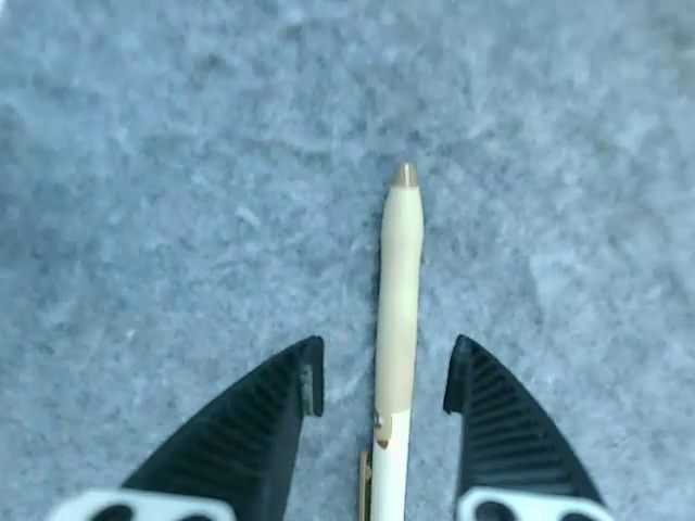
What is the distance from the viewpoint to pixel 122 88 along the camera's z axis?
125 mm

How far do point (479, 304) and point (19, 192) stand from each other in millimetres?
130

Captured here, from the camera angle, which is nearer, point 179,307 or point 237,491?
point 237,491

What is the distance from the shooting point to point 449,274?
13.8cm

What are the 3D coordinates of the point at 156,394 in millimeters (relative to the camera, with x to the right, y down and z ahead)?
(-62, 40, 149)

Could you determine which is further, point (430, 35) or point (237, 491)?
point (430, 35)

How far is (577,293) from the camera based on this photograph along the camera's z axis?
0.139 m

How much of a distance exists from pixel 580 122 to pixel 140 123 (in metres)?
0.114

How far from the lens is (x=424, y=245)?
0.444ft

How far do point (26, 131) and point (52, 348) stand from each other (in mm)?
62

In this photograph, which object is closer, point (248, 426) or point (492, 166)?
point (248, 426)

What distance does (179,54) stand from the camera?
0.403 ft

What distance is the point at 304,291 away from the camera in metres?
0.139

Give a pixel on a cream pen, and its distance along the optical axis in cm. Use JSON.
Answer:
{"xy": [399, 282], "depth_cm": 13.2}

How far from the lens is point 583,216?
133 millimetres

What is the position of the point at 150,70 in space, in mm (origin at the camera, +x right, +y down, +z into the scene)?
(-53, -48, 124)

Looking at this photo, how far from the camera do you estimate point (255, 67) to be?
0.123 meters

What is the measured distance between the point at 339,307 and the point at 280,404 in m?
0.043
